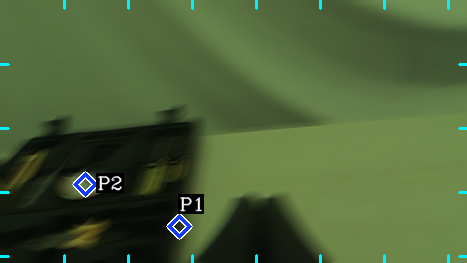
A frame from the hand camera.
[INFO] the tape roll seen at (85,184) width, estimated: 0.054 metres.
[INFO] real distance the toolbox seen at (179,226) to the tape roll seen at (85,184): 0.154 metres.
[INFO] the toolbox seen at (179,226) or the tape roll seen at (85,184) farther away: The tape roll.
